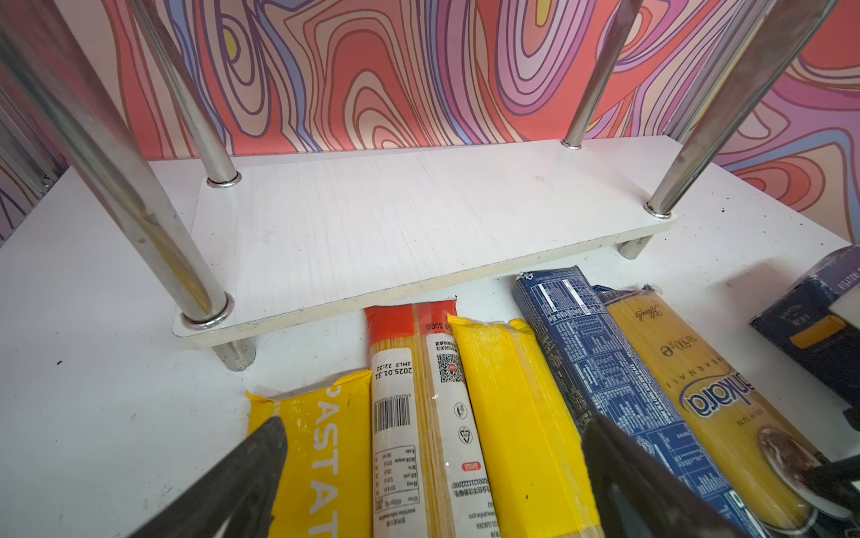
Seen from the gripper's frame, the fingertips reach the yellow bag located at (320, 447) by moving 7.0 cm left, 9.8 cm down and 6.3 cm forward.
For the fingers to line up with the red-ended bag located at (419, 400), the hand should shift 0.8 cm left.
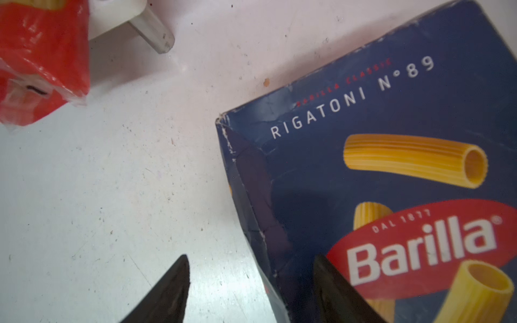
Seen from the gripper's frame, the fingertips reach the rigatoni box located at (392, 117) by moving 7.5 cm right, 6.4 cm up and 2.9 cm forward.
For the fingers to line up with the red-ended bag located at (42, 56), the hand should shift 12.2 cm left.
